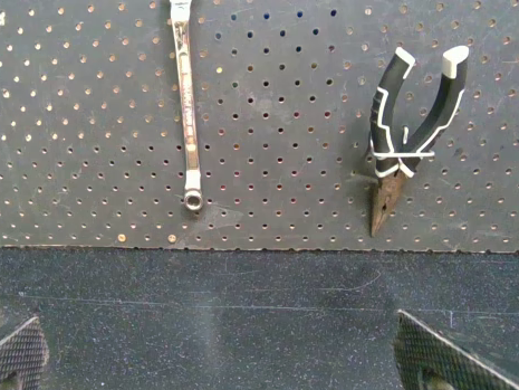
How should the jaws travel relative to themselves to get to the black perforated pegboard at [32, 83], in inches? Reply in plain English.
Should be 6.9 in to the left, 1.0 in up and 10.0 in forward.
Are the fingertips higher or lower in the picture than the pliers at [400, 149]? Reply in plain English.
The fingertips are lower in the picture.
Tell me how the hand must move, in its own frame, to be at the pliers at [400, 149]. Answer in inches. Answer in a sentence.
In the gripper's frame, the offset from the fingertips to the pliers at [400, 149] is 5.9 in to the right, 0.9 in down and 9.4 in forward.
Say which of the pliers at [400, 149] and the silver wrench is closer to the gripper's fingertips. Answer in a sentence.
The silver wrench sits closer.
